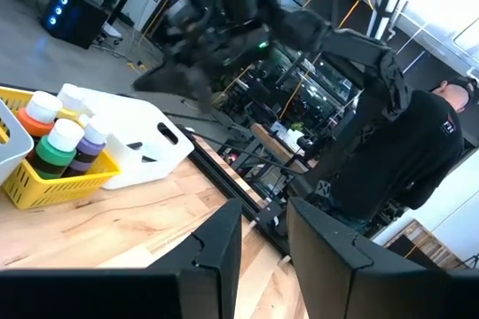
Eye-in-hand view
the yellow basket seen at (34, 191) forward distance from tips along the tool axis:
0.16 metres
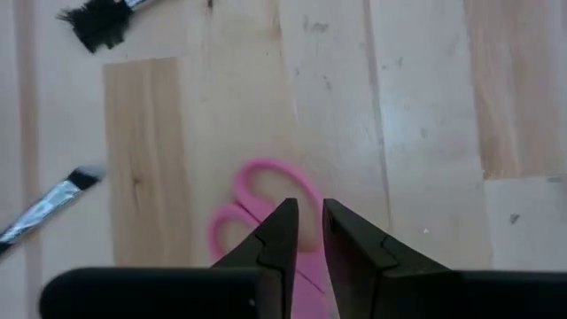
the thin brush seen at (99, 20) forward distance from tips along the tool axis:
0.06 metres
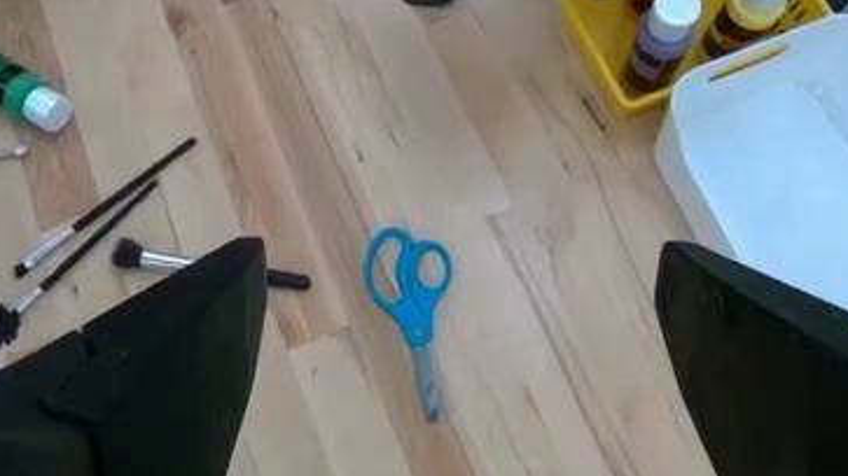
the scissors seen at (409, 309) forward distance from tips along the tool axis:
0.32 metres
